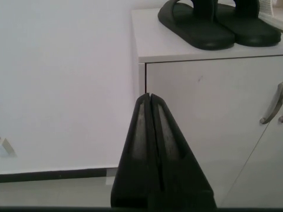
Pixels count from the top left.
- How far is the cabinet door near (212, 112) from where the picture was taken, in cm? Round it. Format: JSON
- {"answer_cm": 32}
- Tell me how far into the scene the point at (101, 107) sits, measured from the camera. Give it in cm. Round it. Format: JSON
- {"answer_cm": 60}
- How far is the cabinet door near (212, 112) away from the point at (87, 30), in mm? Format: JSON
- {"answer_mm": 347}
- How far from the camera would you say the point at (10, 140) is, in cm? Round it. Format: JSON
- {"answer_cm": 65}
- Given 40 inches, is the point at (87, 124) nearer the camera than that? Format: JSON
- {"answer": true}
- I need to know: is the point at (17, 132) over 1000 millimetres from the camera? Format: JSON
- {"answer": false}
